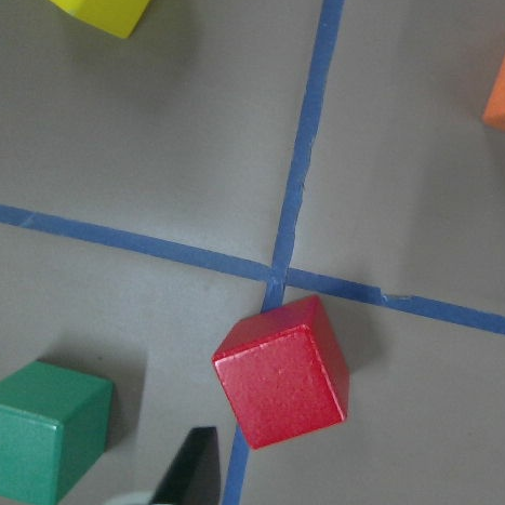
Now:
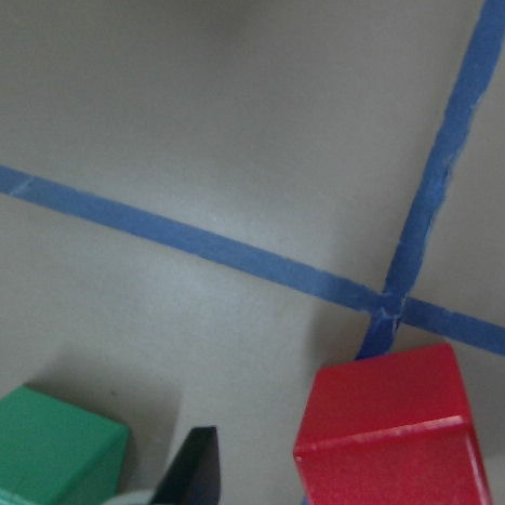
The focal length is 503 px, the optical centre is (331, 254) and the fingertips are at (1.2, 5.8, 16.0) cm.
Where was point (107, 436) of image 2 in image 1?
[97, 387]
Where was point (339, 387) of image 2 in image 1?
[245, 327]
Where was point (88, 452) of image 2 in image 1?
[85, 394]
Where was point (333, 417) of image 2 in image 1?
[238, 341]
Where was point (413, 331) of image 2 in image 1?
[294, 290]
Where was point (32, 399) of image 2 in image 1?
[43, 368]
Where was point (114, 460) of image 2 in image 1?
[104, 403]
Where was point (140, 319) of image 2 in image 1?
[114, 303]
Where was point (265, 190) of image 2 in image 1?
[189, 207]
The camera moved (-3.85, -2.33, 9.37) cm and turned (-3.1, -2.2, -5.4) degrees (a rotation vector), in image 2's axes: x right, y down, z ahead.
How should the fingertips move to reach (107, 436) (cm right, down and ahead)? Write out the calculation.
In image 1: (97, 387)
Lens distortion: small
With the camera's turn undone = (97, 387) rotated by (3.1, 2.2, 5.4) degrees = (113, 335)
Parallax in y = 335 - 436 = -101 px
Pixels from centre = 335 - 254 = 81 px
Depth = (focal length · move down - pixels from centre · move ahead) / parallax = (503 · (-2.33) - 81 · 9.37) / (-101) = (-1171.99 - 758.97) / (-101) = -1930.96 / (-101) = 19.1 cm
Right of the camera = (x - centre x) · depth / focal length = (107 - 331) · 19.1 / 503 = -8.5 cm
Down from the camera = (y - centre y) · depth / focal length = (436 - 254) · 19.1 / 503 = 6.9 cm
Offset = (right, down, depth) - fingertips = (-8.5, 6.9, 19.1) - (1.2, 5.8, 16.0) = (-9.7, 1.1, 3.1) cm
Would closing now pinch that exact spot? no
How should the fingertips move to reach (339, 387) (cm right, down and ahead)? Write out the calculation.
In image 1: (245, 327)
Lens distortion: small
With the camera's turn undone = (245, 327) rotated by (3.1, 2.2, 5.4) degrees = (260, 292)
Parallax in y = 292 - 387 = -95 px
Pixels from centre = 292 - 254 = 38 px
Depth = (focal length · move down - pixels from centre · move ahead) / parallax = (503 · (-2.33) - 38 · 9.37) / (-95) = (-1171.99 - 356.06) / (-95) = -1528.05 / (-95) = 16.1 cm
Right of the camera = (x - centre x) · depth / focal length = (339 - 331) · 16.1 / 503 = 0.3 cm
Down from the camera = (y - centre y) · depth / focal length = (387 - 254) · 16.1 / 503 = 4.3 cm
Offset = (right, down, depth) - fingertips = (0.3, 4.3, 16.1) - (1.2, 5.8, 16.0) = (-0.9, -1.5, 0.1) cm
Would closing now pinch that exact spot? maybe
